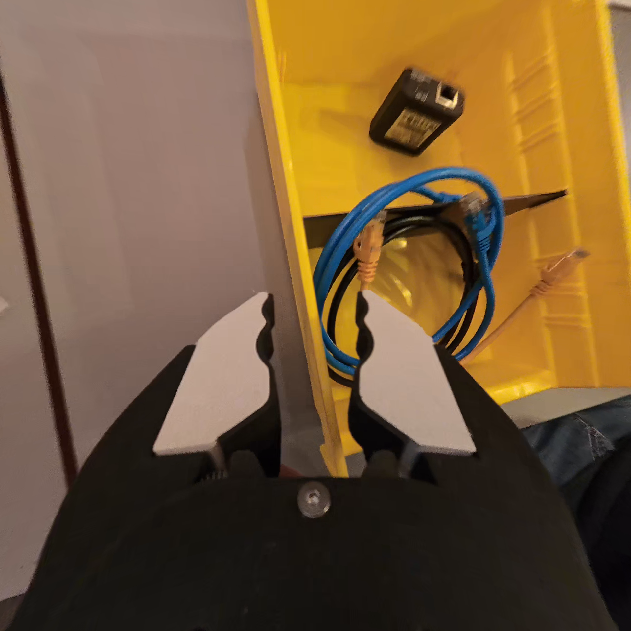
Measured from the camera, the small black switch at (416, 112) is 7.7 inches away.
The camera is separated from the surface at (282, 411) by 8.5 inches.
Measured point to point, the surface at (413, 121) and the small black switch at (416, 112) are 0.3 inches apart.
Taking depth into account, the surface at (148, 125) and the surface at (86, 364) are 7.0 inches apart.
